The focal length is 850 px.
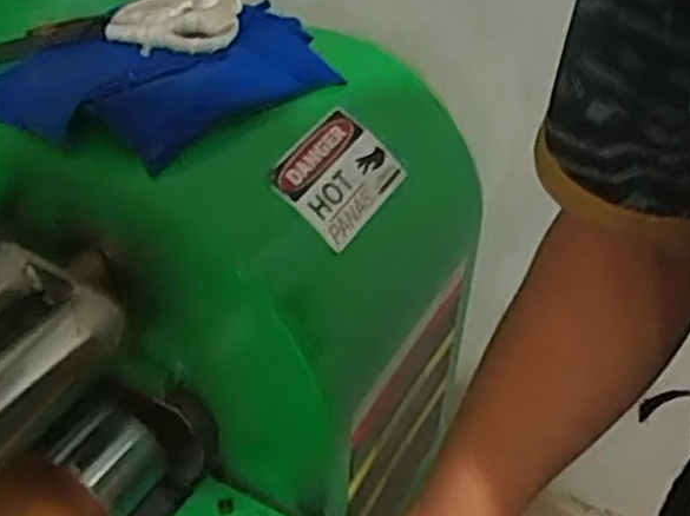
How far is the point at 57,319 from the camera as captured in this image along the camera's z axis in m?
0.49

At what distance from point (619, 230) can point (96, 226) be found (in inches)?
12.59

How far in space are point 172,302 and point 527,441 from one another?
25.7 cm

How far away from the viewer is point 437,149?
0.69 m

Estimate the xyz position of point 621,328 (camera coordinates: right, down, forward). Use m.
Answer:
(0.148, 0.038, 0.465)

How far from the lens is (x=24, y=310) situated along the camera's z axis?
508mm

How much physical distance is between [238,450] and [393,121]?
276mm

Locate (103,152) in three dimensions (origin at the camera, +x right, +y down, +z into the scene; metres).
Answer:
(-0.151, -0.066, 0.521)

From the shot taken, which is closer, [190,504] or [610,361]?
[610,361]

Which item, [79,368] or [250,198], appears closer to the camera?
[79,368]

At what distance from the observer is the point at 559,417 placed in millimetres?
476

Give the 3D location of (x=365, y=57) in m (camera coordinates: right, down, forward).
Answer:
(0.015, -0.156, 0.667)

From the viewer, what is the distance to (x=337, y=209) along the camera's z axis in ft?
1.85

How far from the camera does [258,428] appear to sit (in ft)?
2.08

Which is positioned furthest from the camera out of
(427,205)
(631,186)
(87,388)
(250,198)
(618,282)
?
(427,205)

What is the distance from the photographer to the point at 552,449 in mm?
483

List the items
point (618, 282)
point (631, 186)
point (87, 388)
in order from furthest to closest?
point (87, 388)
point (618, 282)
point (631, 186)

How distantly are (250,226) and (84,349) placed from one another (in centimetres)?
15.6

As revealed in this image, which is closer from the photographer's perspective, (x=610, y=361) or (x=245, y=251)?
(x=610, y=361)

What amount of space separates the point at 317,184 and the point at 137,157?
0.12 m

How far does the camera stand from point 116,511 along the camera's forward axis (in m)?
0.55

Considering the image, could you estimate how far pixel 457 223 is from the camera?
2.343 ft

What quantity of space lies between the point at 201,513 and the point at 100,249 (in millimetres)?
209
